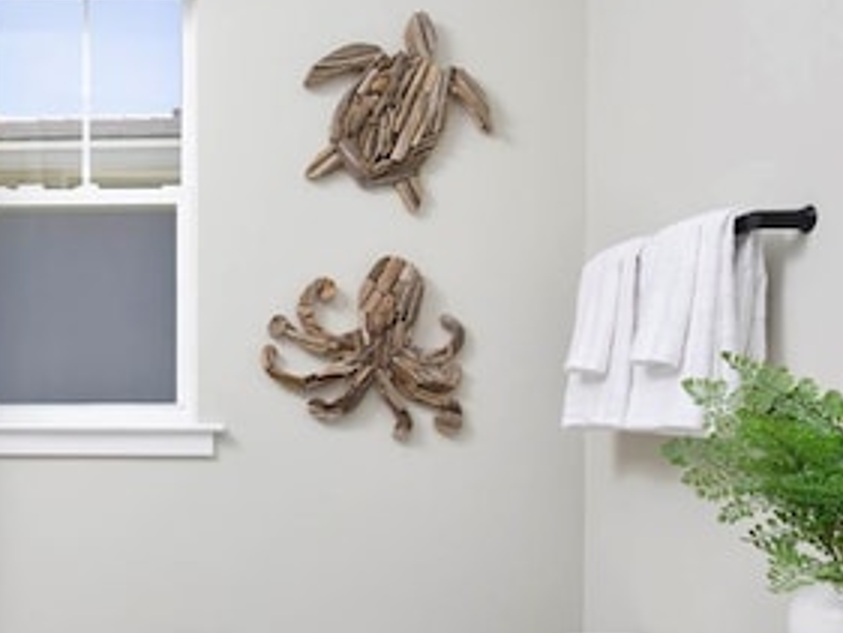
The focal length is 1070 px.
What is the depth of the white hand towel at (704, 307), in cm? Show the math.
Opposite edges: (712, 211), (691, 433)
Real span ≈ 34.7 cm
Span in pixels = √((712 − 691)² + (433 − 211)²) = 223 px
Depth = focal length × real span / span in pixels = 1070 × 34.7 / 223 = 166.5 cm
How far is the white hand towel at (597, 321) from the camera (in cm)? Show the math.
Opposite edges: (611, 246), (594, 428)
Real span ≈ 34.6 cm
Span in pixels = √((611 − 594)² + (428 − 246)²) = 183 px
Depth = focal length × real span / span in pixels = 1070 × 34.6 / 183 = 202.3 cm
